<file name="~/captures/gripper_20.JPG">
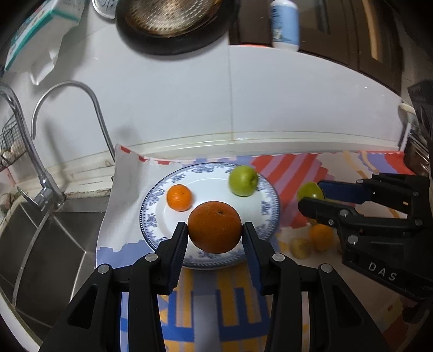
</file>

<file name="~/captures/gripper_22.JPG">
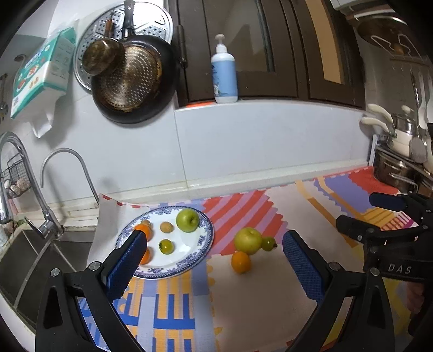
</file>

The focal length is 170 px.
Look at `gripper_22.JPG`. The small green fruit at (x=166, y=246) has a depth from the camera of 286 mm.
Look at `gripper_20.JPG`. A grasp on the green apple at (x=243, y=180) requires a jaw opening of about 48 mm.
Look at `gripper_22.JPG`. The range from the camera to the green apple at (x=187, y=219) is 331 mm.
